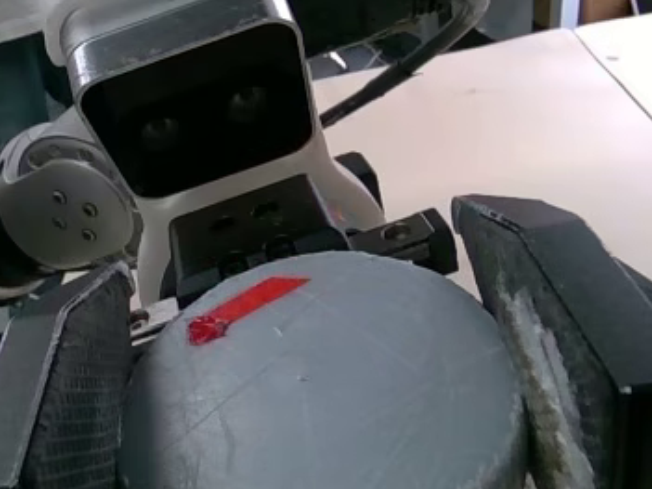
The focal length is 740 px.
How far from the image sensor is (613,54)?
640mm

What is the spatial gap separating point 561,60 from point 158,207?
0.553 metres

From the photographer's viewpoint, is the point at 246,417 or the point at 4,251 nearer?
the point at 246,417

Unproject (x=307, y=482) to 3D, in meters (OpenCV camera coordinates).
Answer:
(-0.002, 0.025, 0.076)

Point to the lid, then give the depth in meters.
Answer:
(324, 432), 0.081 meters

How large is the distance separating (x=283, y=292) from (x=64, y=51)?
83 mm

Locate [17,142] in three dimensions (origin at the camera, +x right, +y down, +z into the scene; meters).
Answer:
(-0.121, -0.040, 0.272)

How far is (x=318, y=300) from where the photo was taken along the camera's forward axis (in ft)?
0.319

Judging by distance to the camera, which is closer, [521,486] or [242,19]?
[521,486]

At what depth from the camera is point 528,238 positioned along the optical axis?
7.9 cm

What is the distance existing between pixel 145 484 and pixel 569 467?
42 millimetres

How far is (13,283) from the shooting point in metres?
0.304

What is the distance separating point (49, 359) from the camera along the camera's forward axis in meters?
0.071

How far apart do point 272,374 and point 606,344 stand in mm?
38

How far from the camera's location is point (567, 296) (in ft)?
0.230

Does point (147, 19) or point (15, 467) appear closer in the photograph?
point (15, 467)

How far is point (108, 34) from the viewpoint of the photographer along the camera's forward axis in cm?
13.8

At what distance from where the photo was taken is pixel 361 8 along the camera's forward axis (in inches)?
6.74
